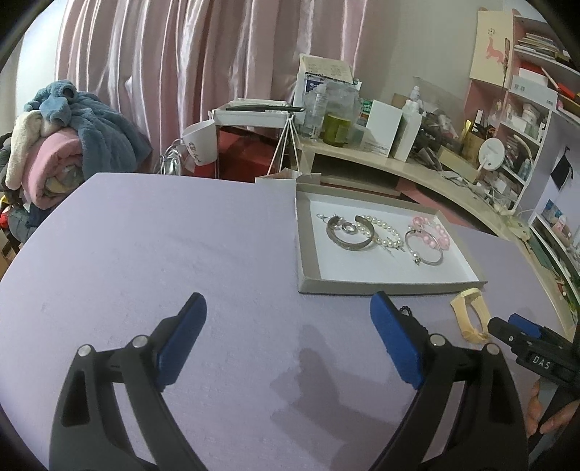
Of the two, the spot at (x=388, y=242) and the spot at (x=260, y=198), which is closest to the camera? the spot at (x=388, y=242)
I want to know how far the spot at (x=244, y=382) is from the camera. 146 millimetres
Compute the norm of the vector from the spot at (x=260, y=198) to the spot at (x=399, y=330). 300 millimetres
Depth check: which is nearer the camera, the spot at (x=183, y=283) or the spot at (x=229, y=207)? the spot at (x=183, y=283)
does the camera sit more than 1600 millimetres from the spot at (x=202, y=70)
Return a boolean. false
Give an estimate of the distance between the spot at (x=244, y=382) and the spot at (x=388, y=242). 258 millimetres
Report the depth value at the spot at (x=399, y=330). 77 millimetres
